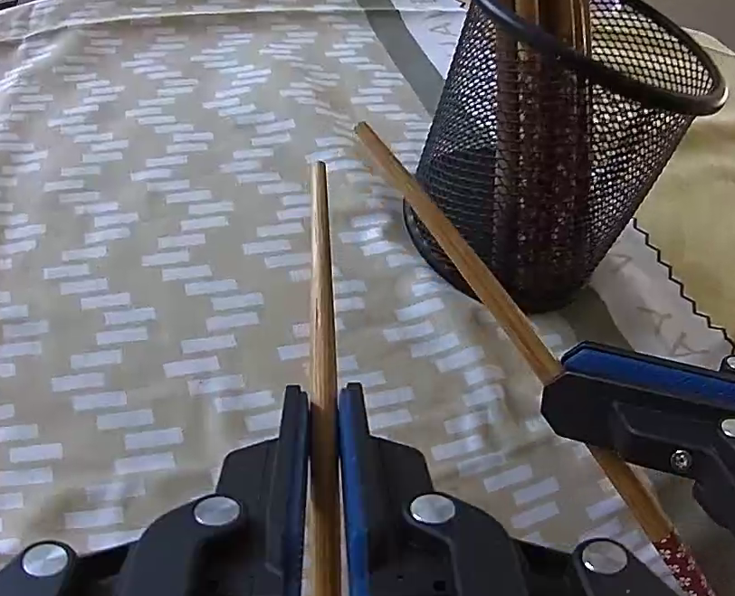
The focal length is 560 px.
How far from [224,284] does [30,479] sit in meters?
0.088

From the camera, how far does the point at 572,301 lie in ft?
0.667

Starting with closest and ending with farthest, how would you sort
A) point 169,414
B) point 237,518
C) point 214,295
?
point 237,518
point 169,414
point 214,295

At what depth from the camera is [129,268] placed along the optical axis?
6.80 inches

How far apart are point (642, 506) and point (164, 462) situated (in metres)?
0.130

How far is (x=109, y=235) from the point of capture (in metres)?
0.178

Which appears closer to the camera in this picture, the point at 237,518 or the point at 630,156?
the point at 237,518

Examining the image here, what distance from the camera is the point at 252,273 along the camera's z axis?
0.182m

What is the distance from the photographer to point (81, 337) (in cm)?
15.4

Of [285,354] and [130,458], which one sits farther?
[285,354]

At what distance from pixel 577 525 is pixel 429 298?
9.0 cm

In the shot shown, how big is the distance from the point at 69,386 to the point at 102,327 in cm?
2.2

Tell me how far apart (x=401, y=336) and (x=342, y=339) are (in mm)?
19

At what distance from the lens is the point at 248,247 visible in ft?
0.618

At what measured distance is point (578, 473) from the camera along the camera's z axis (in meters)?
0.163

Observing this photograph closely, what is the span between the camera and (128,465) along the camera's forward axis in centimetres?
13.7

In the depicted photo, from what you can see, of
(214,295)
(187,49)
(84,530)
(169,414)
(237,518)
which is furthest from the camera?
(187,49)

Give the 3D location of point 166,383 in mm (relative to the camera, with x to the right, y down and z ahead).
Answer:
(-58, 25, 154)

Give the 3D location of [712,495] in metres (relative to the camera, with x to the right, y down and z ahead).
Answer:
(0.074, 0.043, 0.096)

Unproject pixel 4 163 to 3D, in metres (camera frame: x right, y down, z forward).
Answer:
(-0.145, -0.053, 0.184)

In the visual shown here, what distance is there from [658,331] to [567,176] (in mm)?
92

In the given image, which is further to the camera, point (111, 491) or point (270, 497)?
point (111, 491)

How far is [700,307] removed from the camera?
0.217 m
